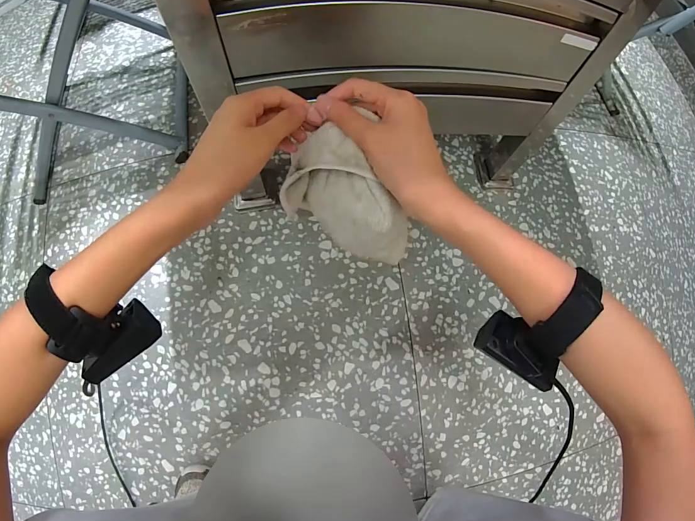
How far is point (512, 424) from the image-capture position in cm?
53.0

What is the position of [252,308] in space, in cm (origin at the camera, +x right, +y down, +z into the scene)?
(-13.5, 6.9, 54.2)

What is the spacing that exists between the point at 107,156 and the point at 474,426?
77.2 centimetres

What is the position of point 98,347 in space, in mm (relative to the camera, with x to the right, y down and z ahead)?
(-162, 54, 212)

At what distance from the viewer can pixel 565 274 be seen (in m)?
0.216

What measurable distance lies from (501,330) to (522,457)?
401 mm

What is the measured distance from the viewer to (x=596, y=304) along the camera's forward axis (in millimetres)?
194

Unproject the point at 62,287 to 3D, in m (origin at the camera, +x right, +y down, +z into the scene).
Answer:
(-0.165, 0.011, 0.181)

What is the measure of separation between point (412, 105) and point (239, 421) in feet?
1.516

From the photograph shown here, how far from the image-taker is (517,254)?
226 millimetres

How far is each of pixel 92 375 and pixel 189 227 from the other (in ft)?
0.455

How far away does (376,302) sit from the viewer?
561 mm

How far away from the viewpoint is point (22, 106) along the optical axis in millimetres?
384

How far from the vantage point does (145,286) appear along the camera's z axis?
539 mm

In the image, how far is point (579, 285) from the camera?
202 mm

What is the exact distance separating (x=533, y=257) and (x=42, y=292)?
299 mm

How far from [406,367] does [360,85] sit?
0.401m

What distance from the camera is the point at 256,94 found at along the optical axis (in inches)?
9.62
